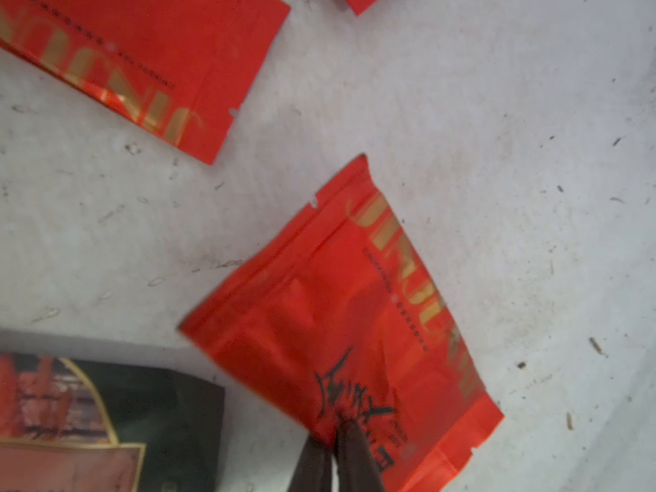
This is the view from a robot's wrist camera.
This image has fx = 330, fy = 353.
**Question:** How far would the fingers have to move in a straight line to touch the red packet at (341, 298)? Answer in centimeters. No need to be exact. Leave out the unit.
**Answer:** 4

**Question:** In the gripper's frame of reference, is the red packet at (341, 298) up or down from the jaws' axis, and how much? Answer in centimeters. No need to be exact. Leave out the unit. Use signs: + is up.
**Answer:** 3

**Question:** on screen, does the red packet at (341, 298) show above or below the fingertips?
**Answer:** above

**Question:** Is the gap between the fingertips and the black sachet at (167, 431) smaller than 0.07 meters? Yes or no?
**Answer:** yes

